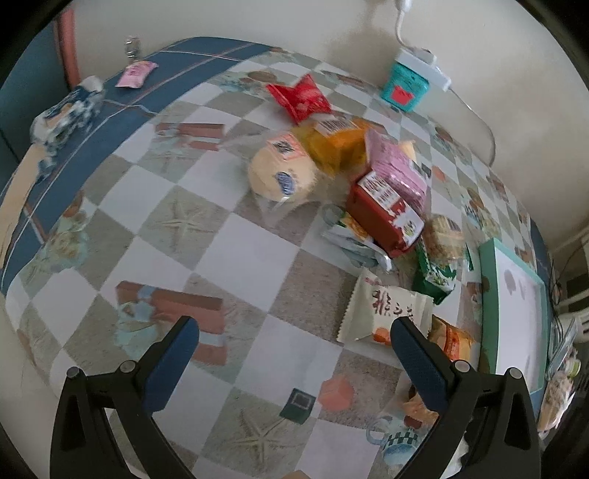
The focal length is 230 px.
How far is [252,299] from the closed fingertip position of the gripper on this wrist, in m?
0.046

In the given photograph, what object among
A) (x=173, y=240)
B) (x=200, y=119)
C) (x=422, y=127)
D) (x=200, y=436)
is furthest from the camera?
(x=422, y=127)

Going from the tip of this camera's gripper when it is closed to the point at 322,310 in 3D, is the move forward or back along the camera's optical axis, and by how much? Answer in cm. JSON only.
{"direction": "forward", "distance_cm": 4.3}

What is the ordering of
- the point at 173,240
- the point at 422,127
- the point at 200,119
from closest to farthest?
the point at 173,240 < the point at 200,119 < the point at 422,127

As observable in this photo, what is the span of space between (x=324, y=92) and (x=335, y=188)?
216 millimetres

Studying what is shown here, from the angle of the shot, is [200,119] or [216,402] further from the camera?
[200,119]

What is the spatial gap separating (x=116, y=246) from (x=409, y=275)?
0.276m

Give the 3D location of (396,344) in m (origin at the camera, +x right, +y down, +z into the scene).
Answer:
(0.051, 0.045, 0.096)

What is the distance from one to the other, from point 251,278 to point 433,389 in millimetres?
142

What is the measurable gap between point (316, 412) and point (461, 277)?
0.224 m

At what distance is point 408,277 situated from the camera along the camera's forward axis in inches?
7.99

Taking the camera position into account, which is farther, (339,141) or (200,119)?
(200,119)

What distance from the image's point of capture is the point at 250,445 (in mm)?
116

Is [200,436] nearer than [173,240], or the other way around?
[200,436]

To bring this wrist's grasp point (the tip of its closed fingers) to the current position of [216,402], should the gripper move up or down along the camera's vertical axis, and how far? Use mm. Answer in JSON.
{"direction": "down", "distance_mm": 69}

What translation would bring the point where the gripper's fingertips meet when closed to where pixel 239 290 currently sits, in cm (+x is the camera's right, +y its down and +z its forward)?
(-4.0, -0.7, 3.4)

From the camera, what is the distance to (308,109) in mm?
238

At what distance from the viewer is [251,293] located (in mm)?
166

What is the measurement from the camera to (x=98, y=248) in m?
0.145

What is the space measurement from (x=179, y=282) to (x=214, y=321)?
0.135ft

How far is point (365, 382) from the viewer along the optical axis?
0.156 meters

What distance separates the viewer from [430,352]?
71 mm

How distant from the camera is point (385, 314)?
16.1 centimetres

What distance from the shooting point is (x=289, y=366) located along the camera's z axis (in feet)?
0.493

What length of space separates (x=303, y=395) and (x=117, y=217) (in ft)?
0.716

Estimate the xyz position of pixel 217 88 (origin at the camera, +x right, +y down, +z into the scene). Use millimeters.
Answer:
(-112, -242, 256)

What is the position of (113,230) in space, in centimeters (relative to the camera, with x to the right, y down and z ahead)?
(-16.2, -2.1, 15.5)
